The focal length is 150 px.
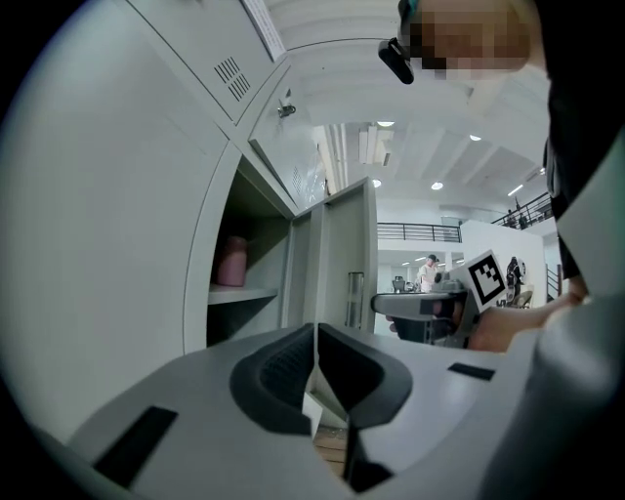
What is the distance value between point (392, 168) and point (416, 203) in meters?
2.163

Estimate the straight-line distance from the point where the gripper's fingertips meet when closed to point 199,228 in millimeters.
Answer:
154

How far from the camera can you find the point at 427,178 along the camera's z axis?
451.2 centimetres

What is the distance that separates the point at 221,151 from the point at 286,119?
0.847 feet

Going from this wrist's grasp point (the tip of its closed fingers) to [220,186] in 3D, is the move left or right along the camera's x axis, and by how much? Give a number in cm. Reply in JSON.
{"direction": "left", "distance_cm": 12.4}

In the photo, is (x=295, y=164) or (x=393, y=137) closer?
(x=295, y=164)

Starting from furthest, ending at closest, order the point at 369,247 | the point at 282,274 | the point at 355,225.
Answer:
1. the point at 282,274
2. the point at 355,225
3. the point at 369,247

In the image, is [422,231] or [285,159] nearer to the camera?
[285,159]

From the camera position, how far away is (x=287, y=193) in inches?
14.04

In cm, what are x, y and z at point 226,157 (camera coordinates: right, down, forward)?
(-11.5, -12.2, 15.8)

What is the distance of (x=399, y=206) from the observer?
5905mm

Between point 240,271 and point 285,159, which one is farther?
point 240,271

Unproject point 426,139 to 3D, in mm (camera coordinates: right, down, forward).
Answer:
(3371, -3330, 3130)

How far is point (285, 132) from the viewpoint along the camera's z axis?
0.300 metres

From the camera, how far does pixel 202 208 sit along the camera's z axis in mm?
137

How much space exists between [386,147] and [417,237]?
3.821 meters

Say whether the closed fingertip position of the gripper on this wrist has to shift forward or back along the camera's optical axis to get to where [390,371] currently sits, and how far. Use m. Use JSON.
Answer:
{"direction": "back", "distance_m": 0.065}

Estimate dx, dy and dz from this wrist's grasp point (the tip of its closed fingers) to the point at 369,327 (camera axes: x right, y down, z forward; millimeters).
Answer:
(73, 59, 80)

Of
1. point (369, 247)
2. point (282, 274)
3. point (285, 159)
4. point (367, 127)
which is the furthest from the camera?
point (367, 127)

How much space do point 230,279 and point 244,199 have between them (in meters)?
0.209

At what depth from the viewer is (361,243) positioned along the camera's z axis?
21.3 cm

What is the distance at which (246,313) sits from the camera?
44.5 centimetres

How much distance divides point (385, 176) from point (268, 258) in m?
6.436

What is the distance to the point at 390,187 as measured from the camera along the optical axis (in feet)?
18.291

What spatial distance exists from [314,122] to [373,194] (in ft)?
5.151

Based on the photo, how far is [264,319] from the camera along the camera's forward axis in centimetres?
42.7

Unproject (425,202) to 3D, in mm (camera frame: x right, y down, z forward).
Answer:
(4974, -2121, 5481)
